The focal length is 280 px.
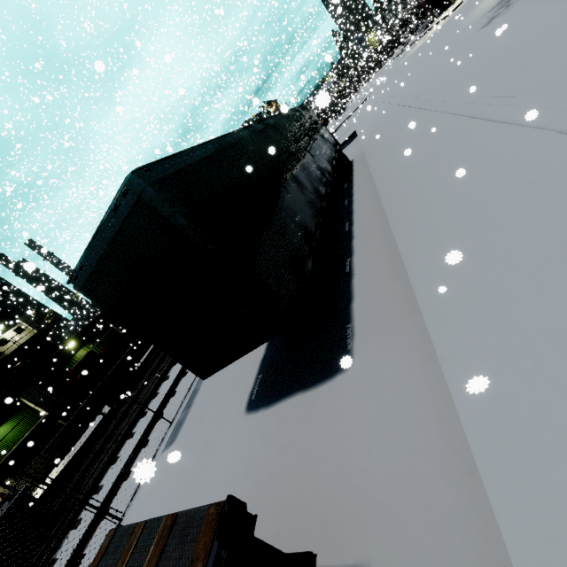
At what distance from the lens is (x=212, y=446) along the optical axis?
19.4ft

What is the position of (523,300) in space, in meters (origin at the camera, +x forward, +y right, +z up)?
(2.60, 2.20, -0.16)

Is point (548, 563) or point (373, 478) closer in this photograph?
point (548, 563)

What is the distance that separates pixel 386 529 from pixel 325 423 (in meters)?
1.48

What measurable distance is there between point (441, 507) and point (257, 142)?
7172 millimetres

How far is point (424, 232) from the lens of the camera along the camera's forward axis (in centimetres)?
462

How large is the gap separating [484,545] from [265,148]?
744 centimetres

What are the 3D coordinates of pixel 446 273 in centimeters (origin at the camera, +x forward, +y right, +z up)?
(359, 206, 13)

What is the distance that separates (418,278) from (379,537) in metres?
2.90

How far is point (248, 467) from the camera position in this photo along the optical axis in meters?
4.61

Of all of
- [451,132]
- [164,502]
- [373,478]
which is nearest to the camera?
[373,478]

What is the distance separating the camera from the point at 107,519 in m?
5.67

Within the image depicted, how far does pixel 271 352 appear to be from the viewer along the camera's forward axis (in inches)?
272

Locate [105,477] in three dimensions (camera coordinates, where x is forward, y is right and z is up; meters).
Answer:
(8.17, -5.12, -5.61)

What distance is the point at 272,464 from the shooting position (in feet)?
13.8

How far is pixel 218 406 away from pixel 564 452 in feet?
21.7

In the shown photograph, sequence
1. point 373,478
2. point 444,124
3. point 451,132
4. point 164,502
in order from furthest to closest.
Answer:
point 444,124 > point 451,132 > point 164,502 > point 373,478

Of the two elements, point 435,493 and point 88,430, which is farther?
point 88,430

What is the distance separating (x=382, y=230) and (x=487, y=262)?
13.0 ft

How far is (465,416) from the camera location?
2.29 meters

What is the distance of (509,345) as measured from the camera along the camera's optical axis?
7.95ft

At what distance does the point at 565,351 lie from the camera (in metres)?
2.10
